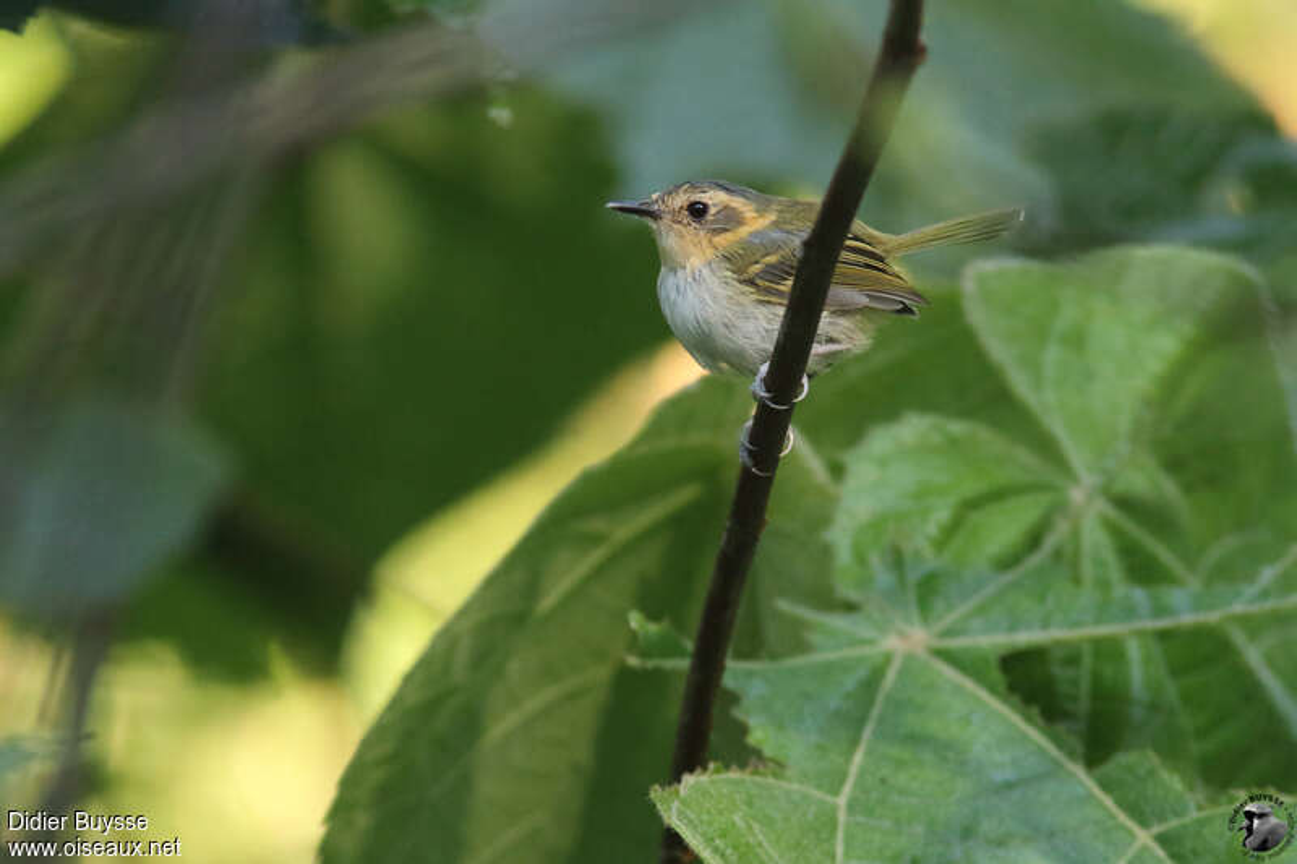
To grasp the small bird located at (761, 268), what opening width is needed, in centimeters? About 3.7 cm
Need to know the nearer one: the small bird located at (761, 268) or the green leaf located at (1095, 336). The small bird
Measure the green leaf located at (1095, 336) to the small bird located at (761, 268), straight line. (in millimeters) About 112 mm
